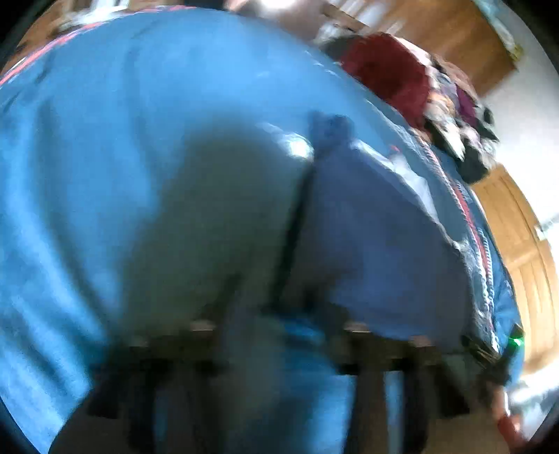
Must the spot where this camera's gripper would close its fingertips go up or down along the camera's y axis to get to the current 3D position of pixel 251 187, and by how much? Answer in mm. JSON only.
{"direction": "up", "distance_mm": 71}

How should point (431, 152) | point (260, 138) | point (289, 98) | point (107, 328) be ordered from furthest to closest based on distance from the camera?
1. point (431, 152)
2. point (289, 98)
3. point (260, 138)
4. point (107, 328)

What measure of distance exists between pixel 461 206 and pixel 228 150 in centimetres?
109.4

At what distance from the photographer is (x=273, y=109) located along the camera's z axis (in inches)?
9.58

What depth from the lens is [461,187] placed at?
3.155 ft

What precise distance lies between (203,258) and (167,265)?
21 millimetres

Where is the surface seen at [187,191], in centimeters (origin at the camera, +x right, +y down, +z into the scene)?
(-5.9, -2.7, 12.8)

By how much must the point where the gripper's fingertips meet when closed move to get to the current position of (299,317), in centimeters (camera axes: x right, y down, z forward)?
(1.3, 1.8, 0.0)

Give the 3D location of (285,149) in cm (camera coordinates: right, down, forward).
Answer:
(0.7, -8.6, 20.9)

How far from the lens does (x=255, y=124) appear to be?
20.6 centimetres

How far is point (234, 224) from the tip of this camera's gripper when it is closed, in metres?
0.05

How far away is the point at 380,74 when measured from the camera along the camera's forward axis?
103.3cm

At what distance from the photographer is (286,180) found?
185 mm

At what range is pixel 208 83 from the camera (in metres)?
0.20

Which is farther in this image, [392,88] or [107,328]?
[392,88]

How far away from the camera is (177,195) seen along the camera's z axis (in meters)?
0.12

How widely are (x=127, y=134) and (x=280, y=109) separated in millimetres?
200

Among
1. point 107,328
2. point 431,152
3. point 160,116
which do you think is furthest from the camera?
point 431,152

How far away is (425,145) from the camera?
3.402 ft

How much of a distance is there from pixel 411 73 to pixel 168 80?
1.57m

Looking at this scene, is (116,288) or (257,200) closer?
(116,288)

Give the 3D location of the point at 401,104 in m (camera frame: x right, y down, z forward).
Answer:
(0.826, -0.883, 1.098)

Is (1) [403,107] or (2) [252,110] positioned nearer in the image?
(2) [252,110]

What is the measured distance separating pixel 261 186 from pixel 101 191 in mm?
116

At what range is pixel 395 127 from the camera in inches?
28.21

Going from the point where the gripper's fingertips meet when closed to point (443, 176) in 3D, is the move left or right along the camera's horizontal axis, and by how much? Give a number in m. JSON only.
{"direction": "right", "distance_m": 0.875}
